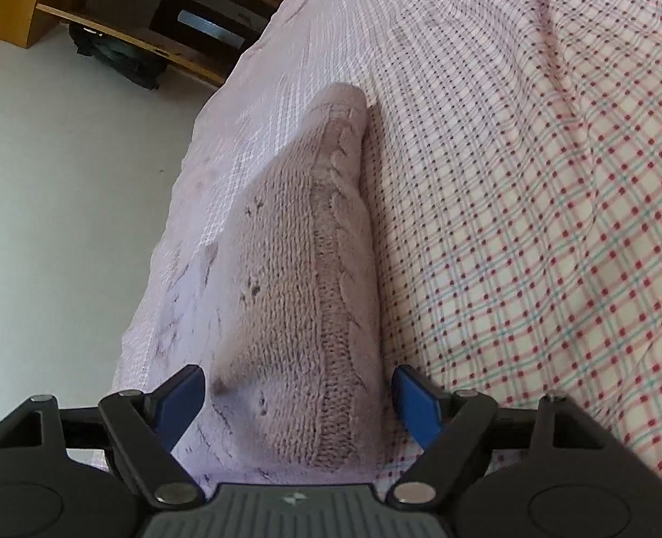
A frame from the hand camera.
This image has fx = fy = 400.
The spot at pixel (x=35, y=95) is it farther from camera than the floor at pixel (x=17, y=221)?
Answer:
Yes.
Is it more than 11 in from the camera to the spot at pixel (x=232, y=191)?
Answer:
Yes.
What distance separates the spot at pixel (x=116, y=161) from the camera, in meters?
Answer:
2.301
